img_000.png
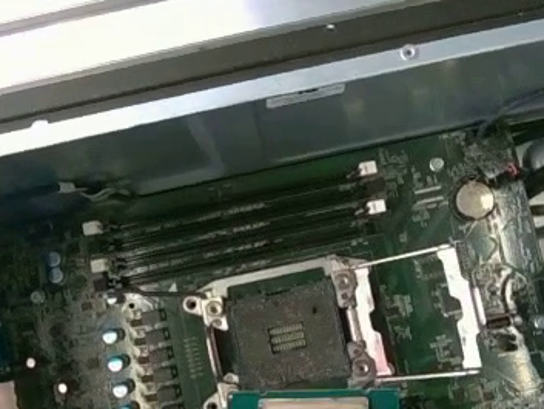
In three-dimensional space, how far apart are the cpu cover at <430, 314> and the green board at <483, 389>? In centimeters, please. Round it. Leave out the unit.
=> 5
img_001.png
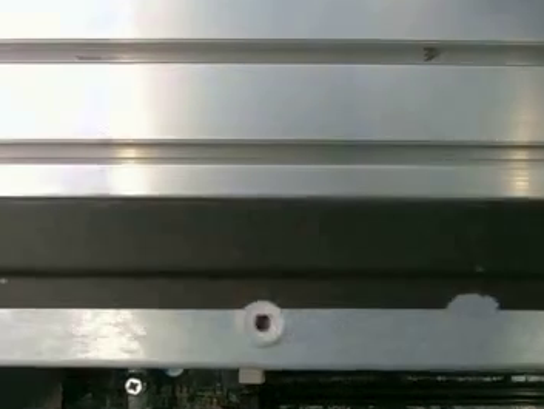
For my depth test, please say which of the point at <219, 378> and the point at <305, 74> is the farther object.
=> point at <305, 74>
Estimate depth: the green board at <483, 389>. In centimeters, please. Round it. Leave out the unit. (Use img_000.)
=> 32
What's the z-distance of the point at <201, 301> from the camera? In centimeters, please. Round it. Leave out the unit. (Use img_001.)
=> 7
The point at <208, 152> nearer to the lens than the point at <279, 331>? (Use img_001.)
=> No.
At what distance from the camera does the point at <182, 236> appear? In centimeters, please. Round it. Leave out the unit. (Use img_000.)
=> 33
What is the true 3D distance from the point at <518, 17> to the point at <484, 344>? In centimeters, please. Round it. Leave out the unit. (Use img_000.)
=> 19
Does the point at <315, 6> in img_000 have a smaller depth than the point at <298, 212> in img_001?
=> No.
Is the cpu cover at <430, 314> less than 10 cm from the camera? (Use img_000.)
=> No.
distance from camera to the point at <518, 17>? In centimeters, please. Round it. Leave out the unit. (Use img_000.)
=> 19
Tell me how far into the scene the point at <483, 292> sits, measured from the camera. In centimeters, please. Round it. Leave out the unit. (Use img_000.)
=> 32
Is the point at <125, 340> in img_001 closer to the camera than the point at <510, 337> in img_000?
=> Yes.
